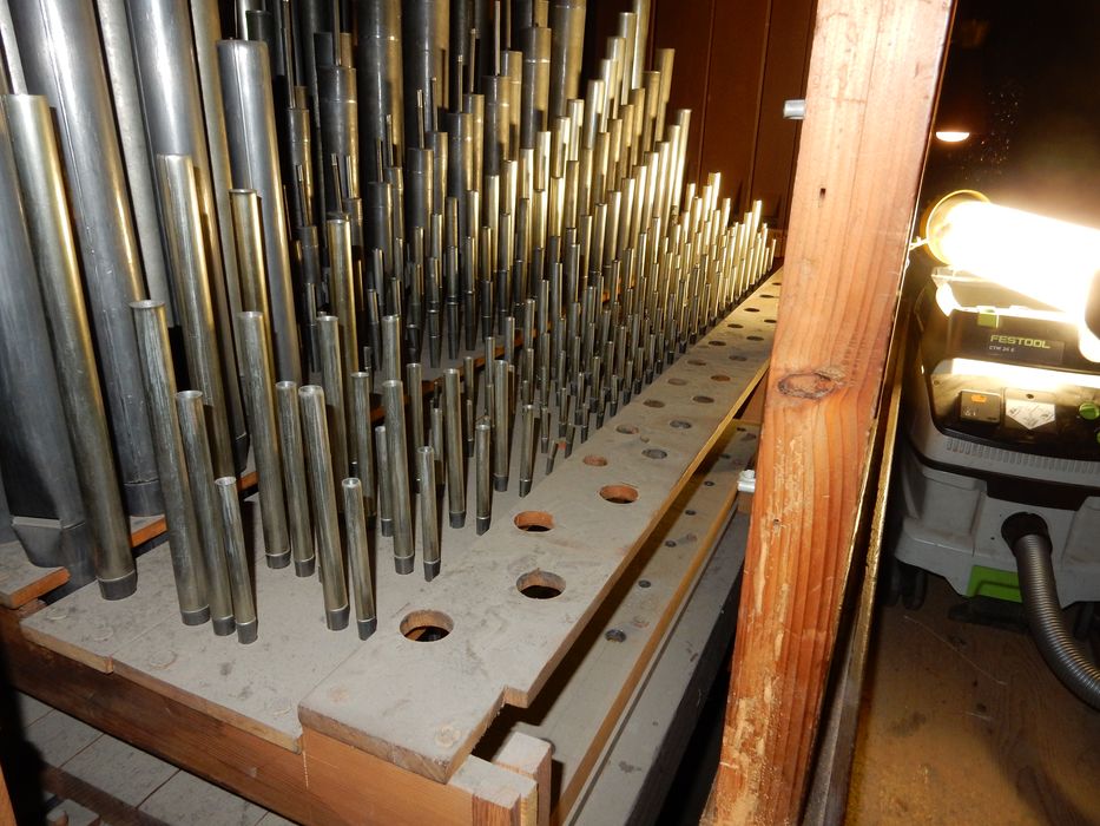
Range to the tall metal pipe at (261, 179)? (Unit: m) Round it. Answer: I'd say 0.96 m.
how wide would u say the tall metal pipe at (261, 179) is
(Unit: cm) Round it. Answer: That'd be about 5 cm.
